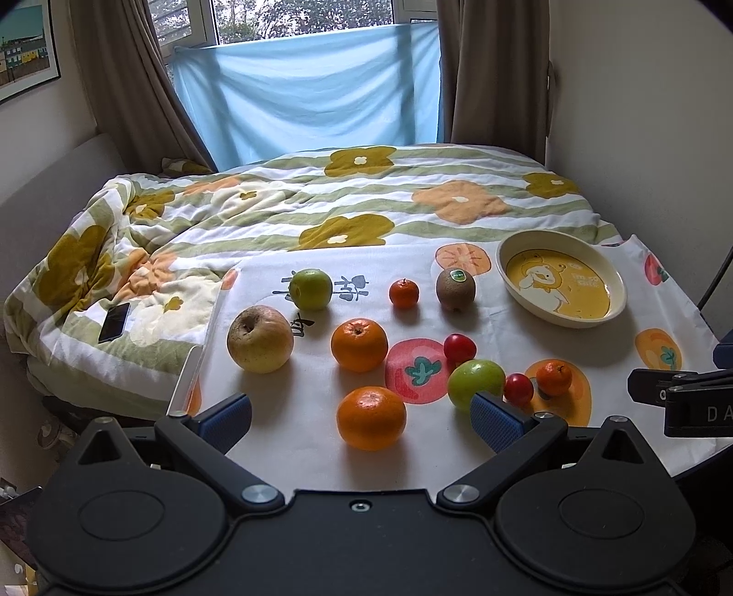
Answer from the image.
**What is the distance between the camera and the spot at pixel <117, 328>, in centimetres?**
Roughly 70.6 centimetres from the viewpoint.

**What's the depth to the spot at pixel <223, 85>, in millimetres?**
I'd say 1290 millimetres.

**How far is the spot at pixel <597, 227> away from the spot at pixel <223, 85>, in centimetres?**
Roughly 169.5 centimetres.

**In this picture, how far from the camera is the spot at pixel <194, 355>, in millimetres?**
About 353 millimetres from the camera.

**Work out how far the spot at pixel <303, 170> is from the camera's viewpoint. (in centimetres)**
122.9 centimetres from the camera.

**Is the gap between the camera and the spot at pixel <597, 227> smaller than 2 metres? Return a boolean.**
True

